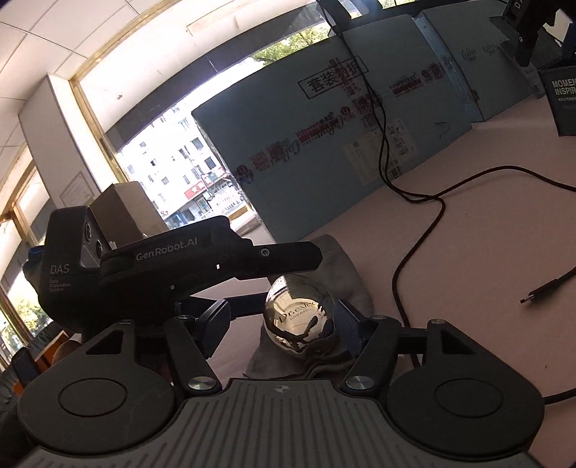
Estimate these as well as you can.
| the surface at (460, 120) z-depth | 41.7 cm |
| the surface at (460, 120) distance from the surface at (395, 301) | 46.6 cm |
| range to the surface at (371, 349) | 7.2 cm |
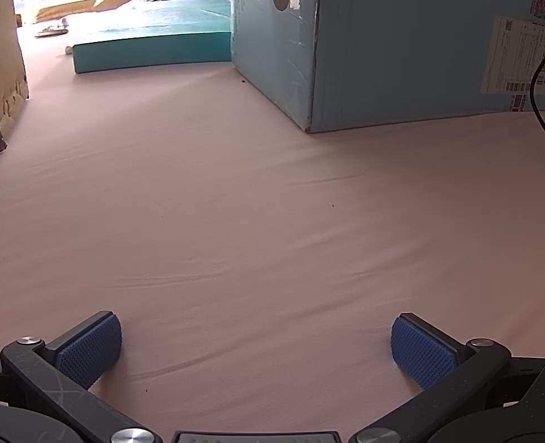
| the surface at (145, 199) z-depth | 22.3 cm |
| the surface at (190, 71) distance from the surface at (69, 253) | 27.9 cm |
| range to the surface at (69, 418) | 6.0 cm |
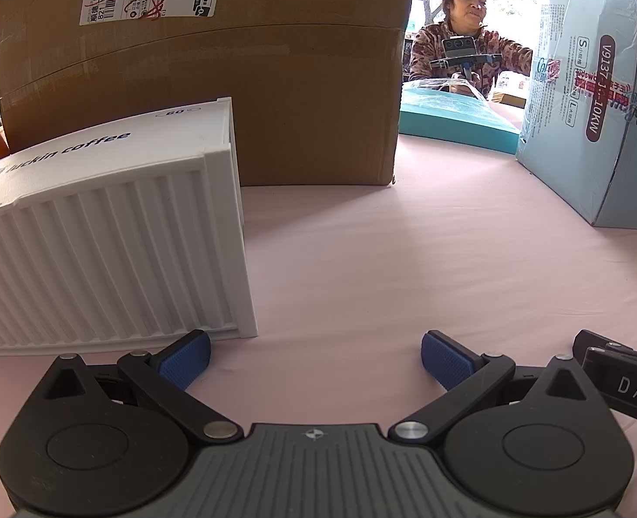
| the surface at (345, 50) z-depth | 21.0 cm |
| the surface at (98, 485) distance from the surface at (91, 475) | 0.3 cm |
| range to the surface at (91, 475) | 3.9 cm |
